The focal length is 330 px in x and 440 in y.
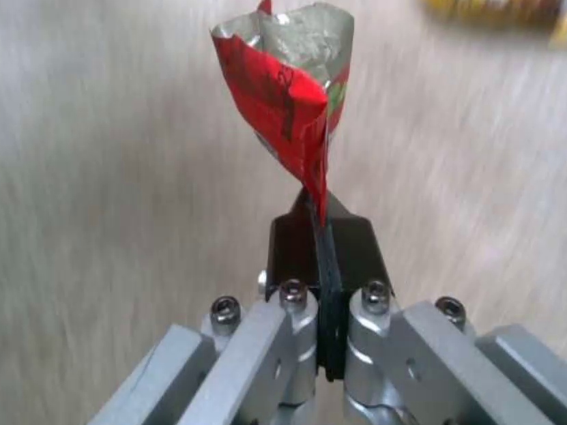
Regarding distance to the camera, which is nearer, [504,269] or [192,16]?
[504,269]

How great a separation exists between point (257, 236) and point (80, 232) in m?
0.10

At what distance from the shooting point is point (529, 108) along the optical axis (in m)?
0.25

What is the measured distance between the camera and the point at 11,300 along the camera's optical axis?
0.532ft

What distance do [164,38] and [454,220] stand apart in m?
0.23

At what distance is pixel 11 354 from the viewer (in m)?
0.15

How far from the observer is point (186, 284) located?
0.17 metres

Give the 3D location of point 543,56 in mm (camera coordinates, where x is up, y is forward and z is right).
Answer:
(99, 279, 220)

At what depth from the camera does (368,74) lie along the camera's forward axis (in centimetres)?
25.1

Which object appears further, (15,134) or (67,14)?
(67,14)

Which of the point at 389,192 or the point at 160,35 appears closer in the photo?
the point at 389,192

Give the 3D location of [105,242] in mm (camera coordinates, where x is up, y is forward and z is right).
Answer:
(-12, 179, -96)

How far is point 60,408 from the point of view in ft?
0.48

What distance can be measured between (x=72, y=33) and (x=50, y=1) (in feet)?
0.13

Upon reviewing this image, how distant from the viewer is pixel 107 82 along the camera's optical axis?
8.94 inches

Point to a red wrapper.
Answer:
(284, 93)

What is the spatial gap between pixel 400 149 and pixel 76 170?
0.20 meters

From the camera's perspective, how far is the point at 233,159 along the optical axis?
20.9cm
